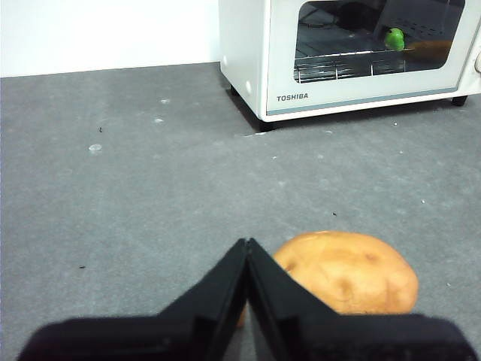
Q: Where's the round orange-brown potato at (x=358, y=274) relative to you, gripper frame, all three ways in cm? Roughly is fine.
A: Right by 6 centimetres; down by 4 centimetres; forward by 5 centimetres
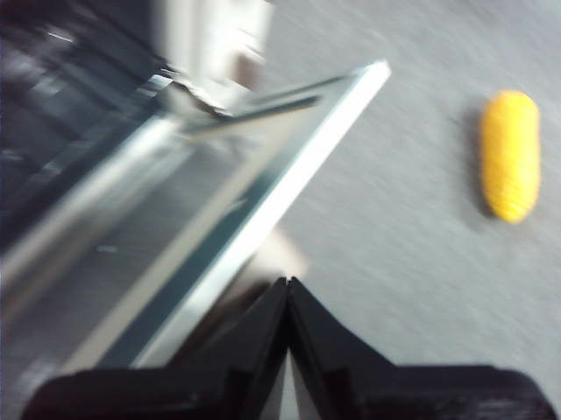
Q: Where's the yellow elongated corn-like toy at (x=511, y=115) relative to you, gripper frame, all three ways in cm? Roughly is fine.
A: Right by 20 centimetres; up by 3 centimetres; forward by 26 centimetres
